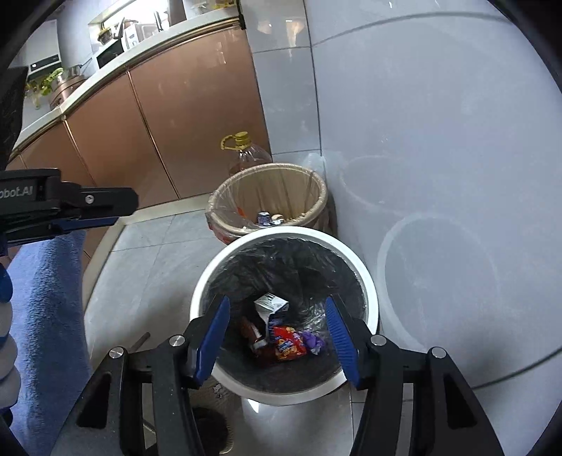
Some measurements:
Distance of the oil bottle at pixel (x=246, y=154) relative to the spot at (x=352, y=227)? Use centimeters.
It comes to 45.5 cm.
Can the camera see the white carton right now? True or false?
true
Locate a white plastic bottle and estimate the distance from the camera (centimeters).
This image doesn't seem to have a white plastic bottle in it.
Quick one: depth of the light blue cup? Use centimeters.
The camera can't see the light blue cup from here.
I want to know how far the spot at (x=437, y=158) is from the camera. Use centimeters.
Approximately 10.1 cm.
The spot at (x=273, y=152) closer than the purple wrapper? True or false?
false
